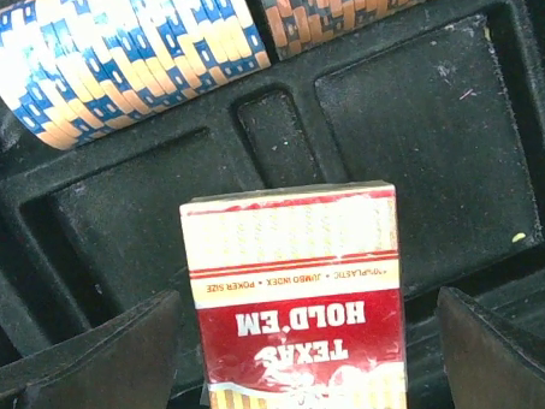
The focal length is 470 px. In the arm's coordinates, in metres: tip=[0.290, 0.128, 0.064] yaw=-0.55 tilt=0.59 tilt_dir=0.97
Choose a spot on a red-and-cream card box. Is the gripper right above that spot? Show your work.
Red-and-cream card box: pixel (294, 267)
Where the gripper would land: (310, 299)
Gap right in the image ≈ -0.004 m
Gap up in the image ≈ 0.010 m
Image right, in the arm's axes = (cos(yaw), sin(yaw)) = (cos(-0.55), sin(-0.55)) = (0.853, -0.523)
Image up, in the arm's axes = (-sin(yaw), cos(yaw)) = (0.523, 0.853)
Move = gap right × image right + gap up × image up = -0.004 × (0.853, -0.523) + 0.010 × (0.523, 0.853) = (0.002, 0.011) m
Goal = tip + move = (0.290, 0.128) + (0.002, 0.011) = (0.292, 0.139) m
Distance to move = √(0.002² + 0.011²) = 0.011 m
Lined up (within 0.02 m)? 0.011 < 0.02, so yes
